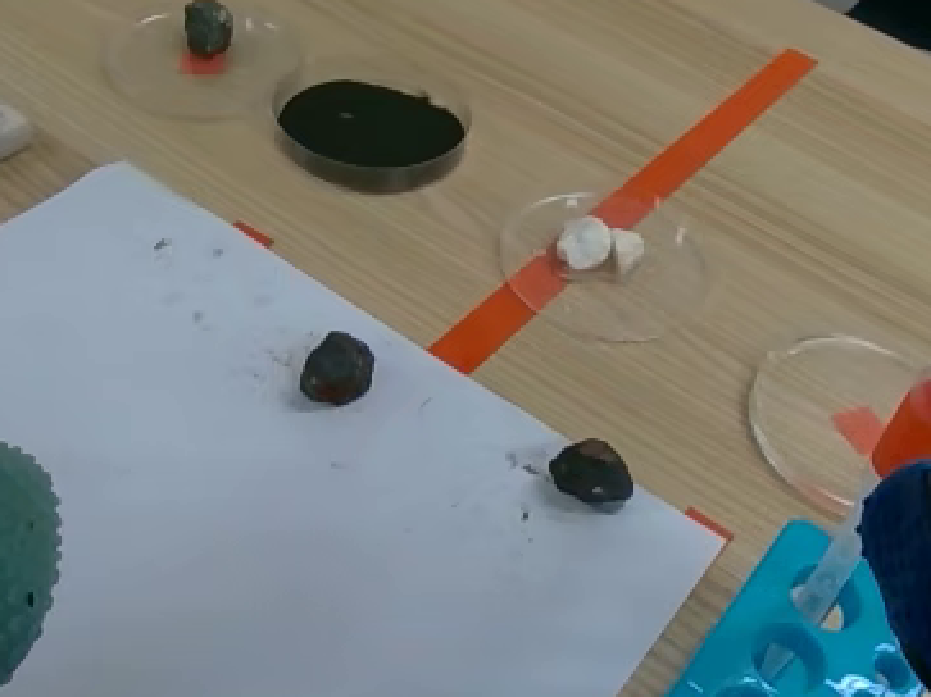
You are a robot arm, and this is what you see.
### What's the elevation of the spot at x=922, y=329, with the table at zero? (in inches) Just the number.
0.0

